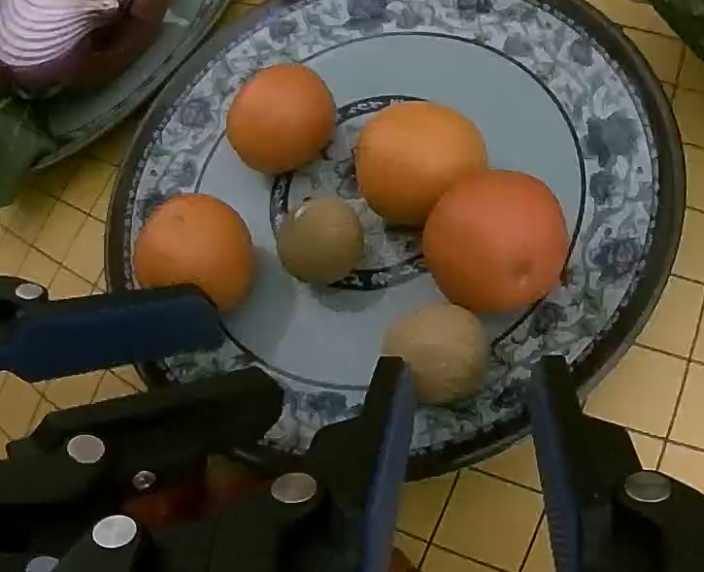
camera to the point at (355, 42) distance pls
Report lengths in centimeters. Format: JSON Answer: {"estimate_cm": 20.3}
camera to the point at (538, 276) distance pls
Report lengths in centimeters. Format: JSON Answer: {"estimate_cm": 13.1}
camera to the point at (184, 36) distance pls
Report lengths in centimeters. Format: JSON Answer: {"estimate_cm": 23.4}
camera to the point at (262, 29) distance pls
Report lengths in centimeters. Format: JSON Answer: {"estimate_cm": 20.7}
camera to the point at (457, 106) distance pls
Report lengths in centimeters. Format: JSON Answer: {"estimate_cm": 18.2}
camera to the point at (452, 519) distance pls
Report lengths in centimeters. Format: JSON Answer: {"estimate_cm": 14.2}
